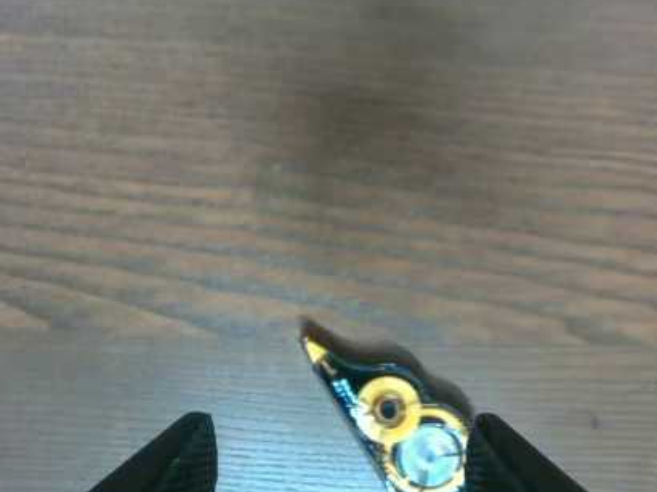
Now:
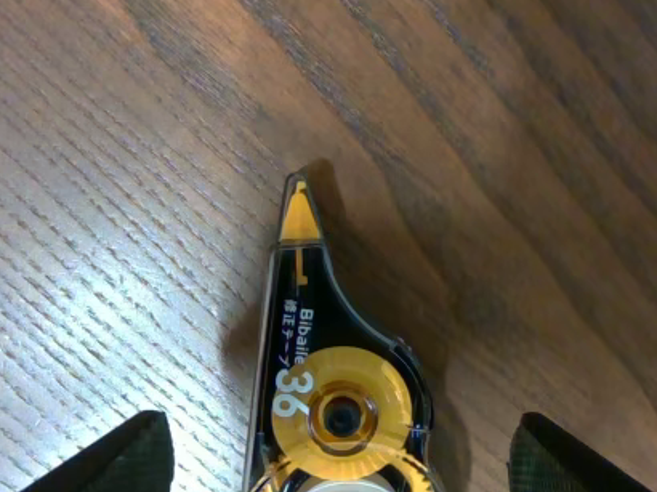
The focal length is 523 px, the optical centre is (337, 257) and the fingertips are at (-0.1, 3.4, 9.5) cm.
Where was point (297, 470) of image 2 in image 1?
[391, 446]
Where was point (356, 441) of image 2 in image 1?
[400, 415]
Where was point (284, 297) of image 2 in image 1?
[330, 382]
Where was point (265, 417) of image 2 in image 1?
[359, 433]
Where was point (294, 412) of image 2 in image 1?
[369, 422]
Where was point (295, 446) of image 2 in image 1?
[381, 436]
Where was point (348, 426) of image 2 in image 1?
[393, 412]
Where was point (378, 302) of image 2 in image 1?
[370, 357]
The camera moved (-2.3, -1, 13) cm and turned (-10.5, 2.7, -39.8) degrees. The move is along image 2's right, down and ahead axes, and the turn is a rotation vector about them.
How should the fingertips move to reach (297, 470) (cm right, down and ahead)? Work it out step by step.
In image 1: (391, 446)
Lens distortion: small
Without the rotation = (391, 446) rotated by (10.5, -2.7, 39.8) degrees = (270, 334)
Parallax in y = 334 - 470 = -136 px
Pixels from centre = 334 - 257 = 77 px
Depth = (focal length * move down - pixels from centre * move ahead) / parallax = (523 * (-1) - 77 * 13) / (-136) = (-523 - 1001) / (-136) = -1524 / (-136) = 11.2 cm
Right of the camera = (x - centre x) * depth / focal length = (297 - 337) * 11.2 / 523 = -0.9 cm
Down from the camera = (y - centre y) * depth / focal length = (470 - 257) * 11.2 / 523 = 4.6 cm
Offset = (right, down, depth) - fingertips = (-0.9, 4.6, 11.2) - (-0.1, 3.4, 9.5) = (-0.8, 1.2, 1.7) cm
If I closed now, would that point be between the fingertips? no
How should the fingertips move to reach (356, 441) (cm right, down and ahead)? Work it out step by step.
In image 1: (400, 415)
Lens distortion: small
Without the rotation = (400, 415) rotated by (10.5, -2.7, 39.8) degrees = (295, 317)
Parallax in y = 317 - 441 = -124 px
Pixels from centre = 317 - 257 = 60 px
Depth = (focal length * move down - pixels from centre * move ahead) / parallax = (523 * (-1) - 60 * 13) / (-124) = (-523 - 780) / (-124) = -1303 / (-124) = 10.5 cm
Right of the camera = (x - centre x) * depth / focal length = (356 - 337) * 10.5 / 523 = 0.4 cm
Down from the camera = (y - centre y) * depth / focal length = (441 - 257) * 10.5 / 523 = 3.7 cm
Offset = (right, down, depth) - fingertips = (0.4, 3.7, 10.5) - (-0.1, 3.4, 9.5) = (0.5, 0.3, 1.0) cm
If I closed now, would that point be between the fingertips? maybe
